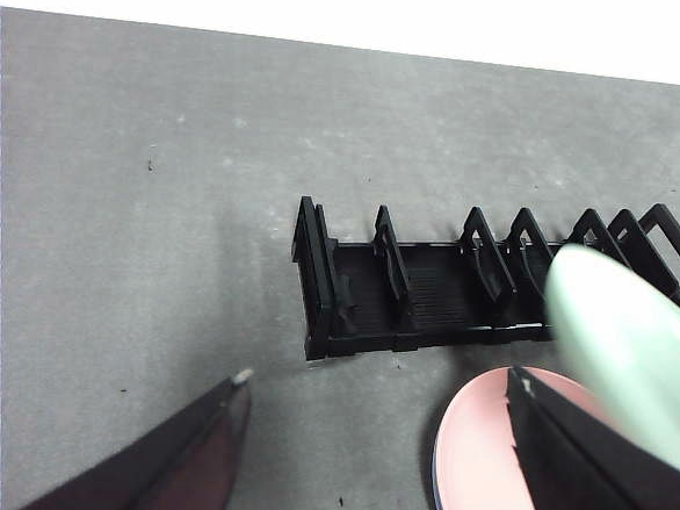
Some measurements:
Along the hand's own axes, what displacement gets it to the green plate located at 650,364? 16.9 cm to the right / 10.8 cm down / 18.4 cm forward
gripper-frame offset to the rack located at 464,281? 8.4 cm to the right / 13.6 cm down / 38.2 cm forward
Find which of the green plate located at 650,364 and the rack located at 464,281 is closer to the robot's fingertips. the green plate
